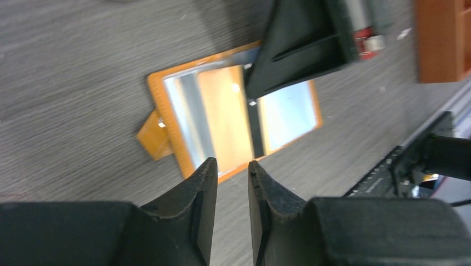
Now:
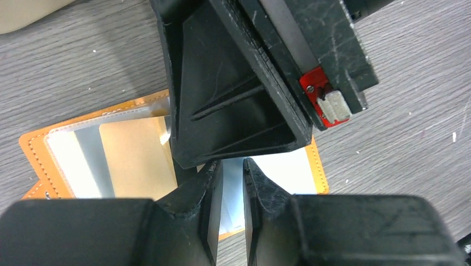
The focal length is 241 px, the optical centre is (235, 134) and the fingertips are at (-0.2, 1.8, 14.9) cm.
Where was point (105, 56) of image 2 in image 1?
[192, 20]
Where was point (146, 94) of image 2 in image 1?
[219, 50]
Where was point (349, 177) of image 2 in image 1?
[331, 114]
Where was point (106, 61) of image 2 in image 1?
[192, 24]
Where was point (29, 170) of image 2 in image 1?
[150, 102]
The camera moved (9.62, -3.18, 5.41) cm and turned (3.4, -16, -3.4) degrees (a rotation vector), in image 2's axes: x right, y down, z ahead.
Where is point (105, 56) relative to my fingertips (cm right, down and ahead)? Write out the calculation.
In image 1: (192, 20)
Lens distortion: small
Without the rotation = (192, 20) rotated by (-3.4, 16, 3.4) degrees = (266, 37)
Disparity in x = 266 - 105 = 161 px
Pixels from centre = 266 - 235 = 31 px
Depth = (focal length * move right - pixels from centre * move ahead) / disparity = (241 * 9.62 - 31 * 5.41) / 161 = (2318.42 - 167.71) / 161 = 2150.71 / 161 = 13.4 cm
Right of the camera = (x - centre x) * depth / focal length = (105 - 235) * 13.4 / 241 = -7.2 cm
Down from the camera = (y - centre y) * depth / focal length = (56 - 134) * 13.4 / 241 = -4.3 cm
From the fingertips = (right, down, depth) - fingertips = (-7.2, -4.3, 13.4) - (-0.2, 1.8, 14.9) = (-7.0, -6.1, -1.5) cm
Between the fingers? no
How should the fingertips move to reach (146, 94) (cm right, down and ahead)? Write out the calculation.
In image 1: (219, 50)
Lens distortion: small
Without the rotation = (219, 50) rotated by (-3.4, 16, 3.4) degrees = (291, 65)
Disparity in x = 291 - 146 = 145 px
Pixels from centre = 291 - 235 = 56 px
Depth = (focal length * move right - pixels from centre * move ahead) / disparity = (241 * 9.62 - 56 * 5.41) / 145 = (2318.42 - 302.96) / 145 = 2015.46 / 145 = 13.9 cm
Right of the camera = (x - centre x) * depth / focal length = (146 - 235) * 13.9 / 241 = -5.1 cm
Down from the camera = (y - centre y) * depth / focal length = (94 - 134) * 13.9 / 241 = -2.3 cm
From the fingertips = (right, down, depth) - fingertips = (-5.1, -2.3, 13.9) - (-0.2, 1.8, 14.9) = (-4.9, -4.1, -1.0) cm
Between the fingers? no
